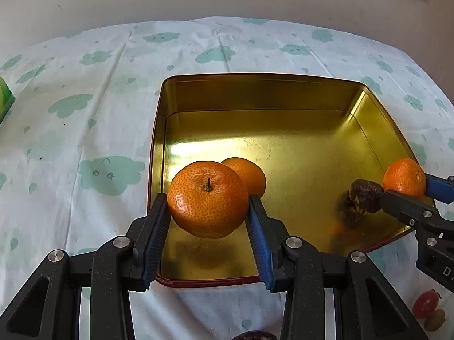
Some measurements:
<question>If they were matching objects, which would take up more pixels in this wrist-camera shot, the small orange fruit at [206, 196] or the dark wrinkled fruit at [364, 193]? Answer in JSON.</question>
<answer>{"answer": "the small orange fruit"}</answer>
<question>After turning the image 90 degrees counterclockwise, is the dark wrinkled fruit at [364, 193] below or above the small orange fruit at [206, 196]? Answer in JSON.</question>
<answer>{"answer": "above"}</answer>
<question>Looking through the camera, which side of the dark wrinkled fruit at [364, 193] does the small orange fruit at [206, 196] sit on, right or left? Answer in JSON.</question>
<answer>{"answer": "left"}</answer>
